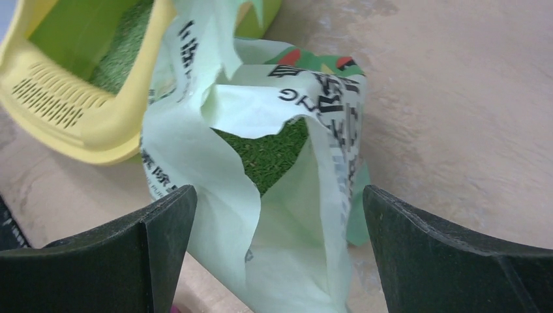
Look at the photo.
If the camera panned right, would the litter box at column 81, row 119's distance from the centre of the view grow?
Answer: Yes.
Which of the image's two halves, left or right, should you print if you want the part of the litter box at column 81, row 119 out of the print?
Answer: Right.
